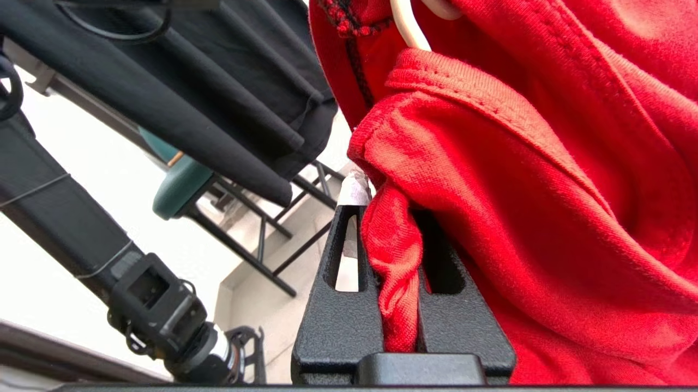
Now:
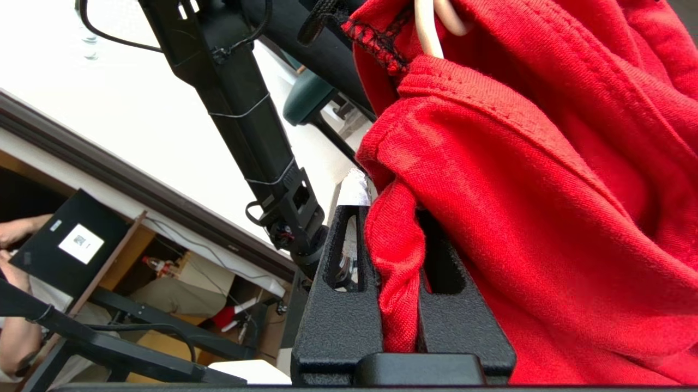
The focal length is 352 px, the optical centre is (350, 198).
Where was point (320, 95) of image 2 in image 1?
[196, 184]
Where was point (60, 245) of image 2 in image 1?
out of view
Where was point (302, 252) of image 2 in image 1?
[174, 359]
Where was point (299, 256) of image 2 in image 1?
[176, 364]
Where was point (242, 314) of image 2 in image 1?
out of view
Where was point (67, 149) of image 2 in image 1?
out of view
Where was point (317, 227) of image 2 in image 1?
[196, 327]
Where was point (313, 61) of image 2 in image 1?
[183, 142]
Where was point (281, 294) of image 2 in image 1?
out of view
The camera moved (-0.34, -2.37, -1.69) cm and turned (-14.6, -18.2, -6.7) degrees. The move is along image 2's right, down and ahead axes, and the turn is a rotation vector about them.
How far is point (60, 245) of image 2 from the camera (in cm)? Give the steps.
In image 1: out of view, so can't triangulate
Depth ≈ 108.7 cm
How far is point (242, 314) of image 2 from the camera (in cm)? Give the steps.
In image 1: out of view, so can't triangulate
Depth ≈ 183.4 cm
